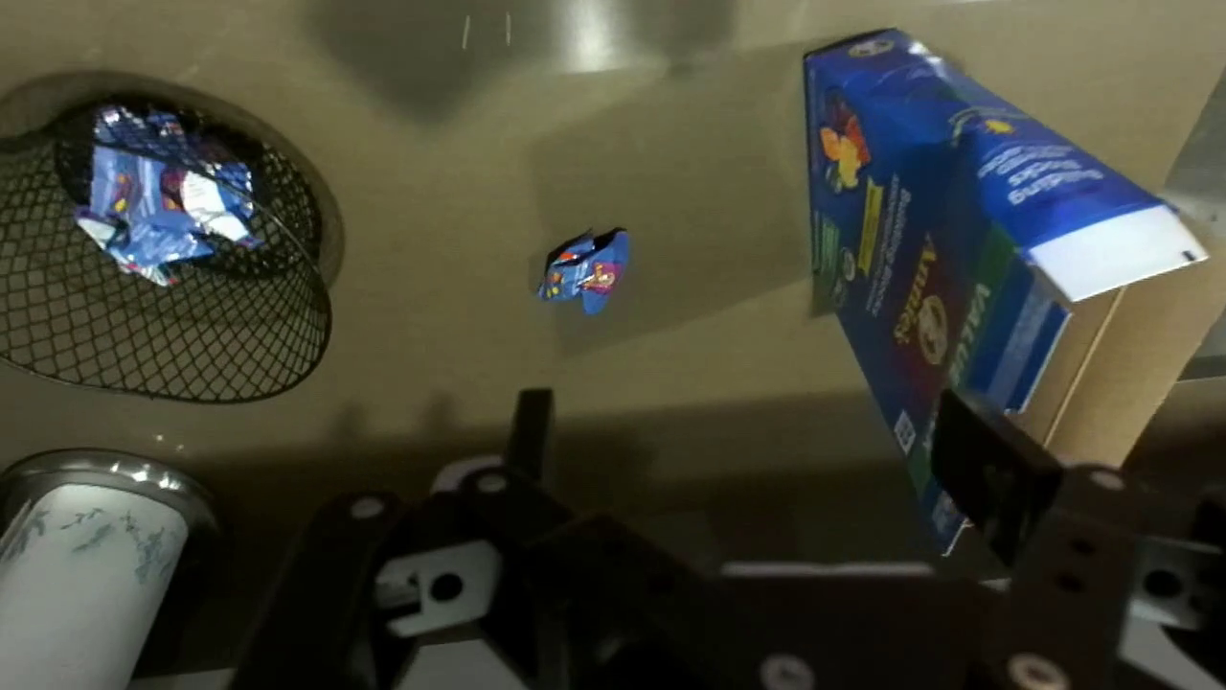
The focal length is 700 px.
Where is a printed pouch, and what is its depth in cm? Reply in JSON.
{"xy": [583, 274], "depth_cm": 49.0}
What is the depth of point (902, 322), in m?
0.398
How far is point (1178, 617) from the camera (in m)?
0.115
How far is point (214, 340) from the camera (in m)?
0.532
